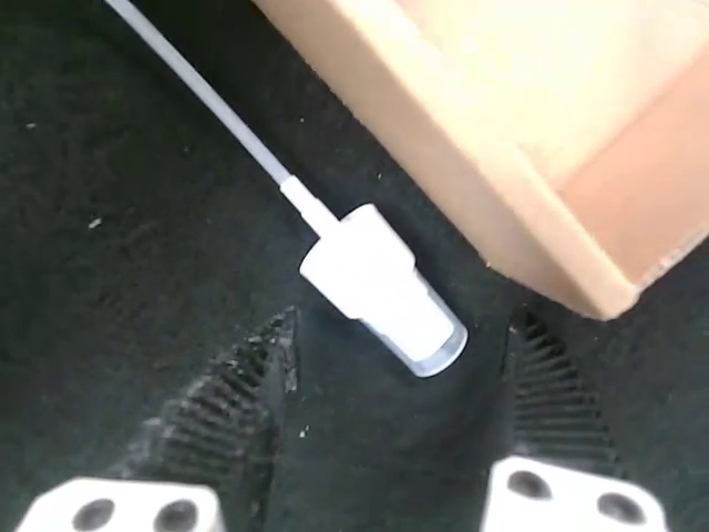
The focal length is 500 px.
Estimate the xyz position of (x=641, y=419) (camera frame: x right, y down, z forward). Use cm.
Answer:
(9.1, 4.9, 15.6)

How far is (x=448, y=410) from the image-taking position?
0.148 metres

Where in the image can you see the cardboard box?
(443, 187)

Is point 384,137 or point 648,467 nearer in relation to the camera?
point 384,137

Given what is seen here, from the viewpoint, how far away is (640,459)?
0.158 metres

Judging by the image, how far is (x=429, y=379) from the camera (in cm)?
14.6

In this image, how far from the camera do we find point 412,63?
2.85 inches

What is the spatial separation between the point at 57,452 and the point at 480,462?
121 mm

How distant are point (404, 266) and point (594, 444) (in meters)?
0.056

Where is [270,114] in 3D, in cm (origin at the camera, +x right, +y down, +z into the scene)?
(-2.0, -3.8, 12.8)

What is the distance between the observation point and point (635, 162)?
0.390 feet

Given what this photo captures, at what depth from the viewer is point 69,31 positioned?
121mm

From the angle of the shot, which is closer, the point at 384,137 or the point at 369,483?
the point at 384,137

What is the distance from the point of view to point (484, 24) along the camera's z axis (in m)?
0.131

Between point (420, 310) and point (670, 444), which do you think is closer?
point (420, 310)

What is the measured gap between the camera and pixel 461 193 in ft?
0.328

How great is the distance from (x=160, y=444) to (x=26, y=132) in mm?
88
